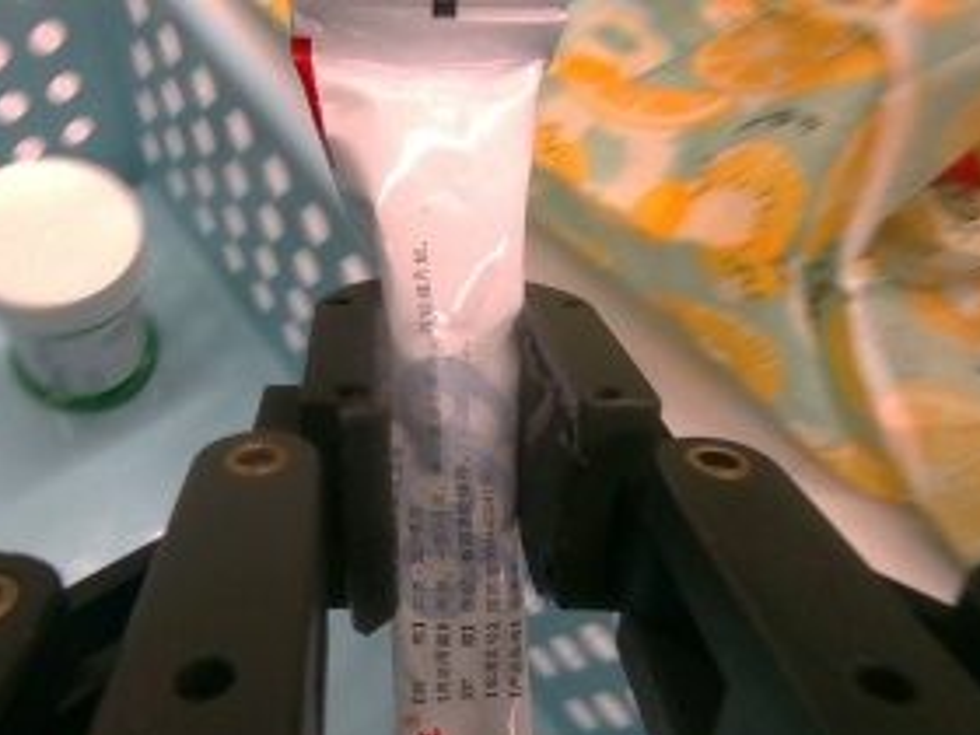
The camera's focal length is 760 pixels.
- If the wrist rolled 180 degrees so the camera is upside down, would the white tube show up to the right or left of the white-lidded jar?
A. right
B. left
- B
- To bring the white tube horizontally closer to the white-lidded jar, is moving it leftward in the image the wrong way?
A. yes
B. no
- B
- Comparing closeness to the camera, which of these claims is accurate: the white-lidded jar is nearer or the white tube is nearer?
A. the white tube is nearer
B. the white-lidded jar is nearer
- A
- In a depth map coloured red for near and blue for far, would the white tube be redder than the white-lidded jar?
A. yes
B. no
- A
